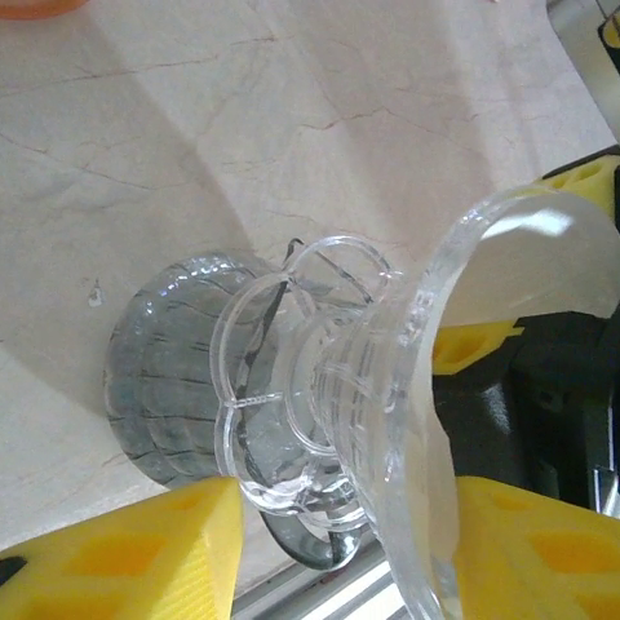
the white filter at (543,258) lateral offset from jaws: 0.049 meters to the right
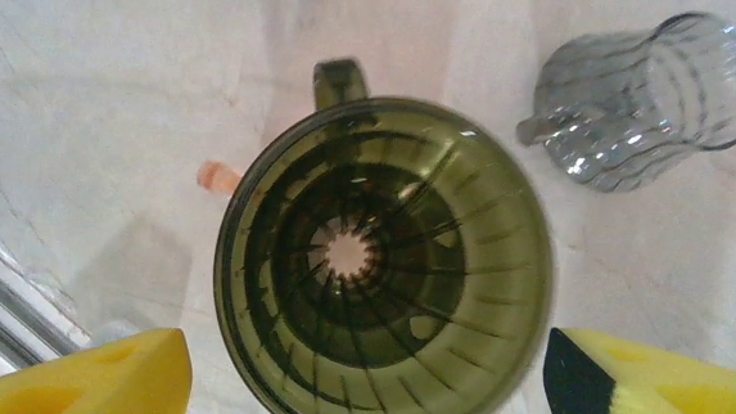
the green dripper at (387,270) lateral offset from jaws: 0.009 meters to the right
